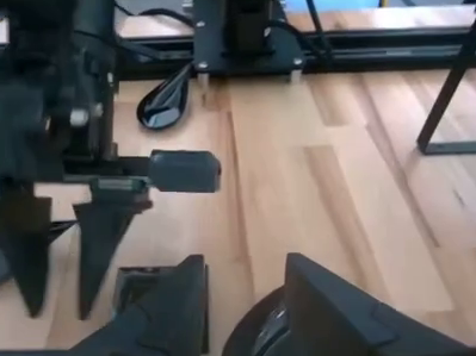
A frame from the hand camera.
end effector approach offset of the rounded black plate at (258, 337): 9.0 cm
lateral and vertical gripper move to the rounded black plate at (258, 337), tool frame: right 1.7 cm, down 9.8 cm
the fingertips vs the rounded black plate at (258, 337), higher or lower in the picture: higher
